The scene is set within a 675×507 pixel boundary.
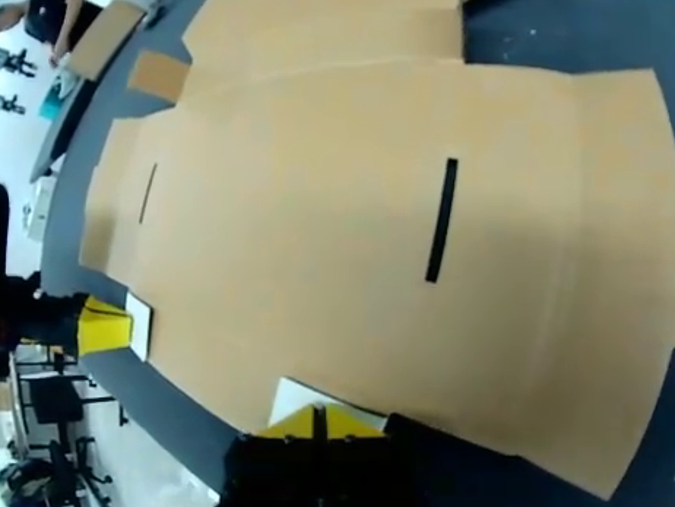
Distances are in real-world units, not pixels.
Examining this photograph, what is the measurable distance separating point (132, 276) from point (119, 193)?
8.5cm

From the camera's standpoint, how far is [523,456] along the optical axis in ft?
0.223

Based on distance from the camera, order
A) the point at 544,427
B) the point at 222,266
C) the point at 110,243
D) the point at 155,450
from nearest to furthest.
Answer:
1. the point at 544,427
2. the point at 222,266
3. the point at 110,243
4. the point at 155,450

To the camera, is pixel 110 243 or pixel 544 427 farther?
pixel 110 243

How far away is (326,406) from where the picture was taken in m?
0.097

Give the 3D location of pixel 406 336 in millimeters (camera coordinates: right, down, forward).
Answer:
(23, 27, 95)

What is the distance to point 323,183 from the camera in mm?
122

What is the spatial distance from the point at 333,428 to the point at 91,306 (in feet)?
0.566

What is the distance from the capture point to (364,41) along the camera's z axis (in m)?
0.132

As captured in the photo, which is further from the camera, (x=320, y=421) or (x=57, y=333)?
(x=57, y=333)

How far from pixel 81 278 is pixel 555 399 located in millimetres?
372

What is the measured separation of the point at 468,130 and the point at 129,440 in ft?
7.122

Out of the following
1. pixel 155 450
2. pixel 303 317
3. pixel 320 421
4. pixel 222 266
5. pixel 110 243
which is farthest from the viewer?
pixel 155 450

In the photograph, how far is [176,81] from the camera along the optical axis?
0.599 feet

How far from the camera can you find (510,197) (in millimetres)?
90

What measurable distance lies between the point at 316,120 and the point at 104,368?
9.61 inches

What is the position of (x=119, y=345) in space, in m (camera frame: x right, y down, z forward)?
(-0.141, 0.056, 0.154)

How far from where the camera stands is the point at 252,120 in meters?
0.152

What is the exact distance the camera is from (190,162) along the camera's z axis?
0.554ft

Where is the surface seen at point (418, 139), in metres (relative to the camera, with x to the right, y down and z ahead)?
(0.031, -0.044, 0.109)

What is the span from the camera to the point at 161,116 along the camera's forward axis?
210 millimetres

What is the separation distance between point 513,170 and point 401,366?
0.253 ft

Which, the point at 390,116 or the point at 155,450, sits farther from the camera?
the point at 155,450
